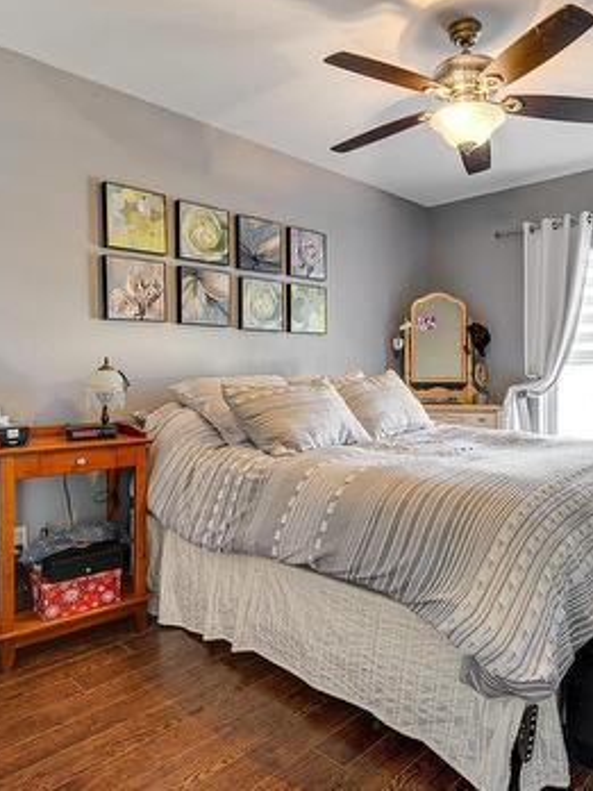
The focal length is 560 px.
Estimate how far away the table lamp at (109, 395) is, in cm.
249.0
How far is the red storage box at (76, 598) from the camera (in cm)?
223.6
